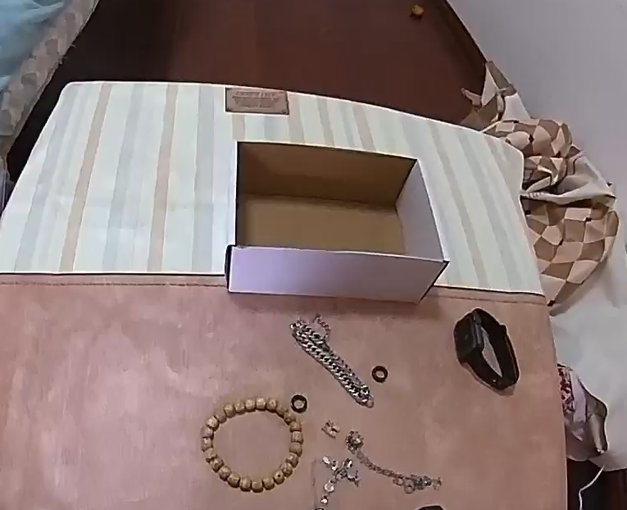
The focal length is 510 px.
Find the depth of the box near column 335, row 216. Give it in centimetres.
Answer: 50.4 centimetres
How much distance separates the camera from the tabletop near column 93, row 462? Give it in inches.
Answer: 12.8 inches
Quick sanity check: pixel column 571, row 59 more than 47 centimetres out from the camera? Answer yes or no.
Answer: Yes
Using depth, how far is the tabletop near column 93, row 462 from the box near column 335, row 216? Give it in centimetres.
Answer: 32.0 centimetres
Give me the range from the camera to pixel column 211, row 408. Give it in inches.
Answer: 14.6 inches
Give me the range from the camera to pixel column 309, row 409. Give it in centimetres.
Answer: 38.7 centimetres
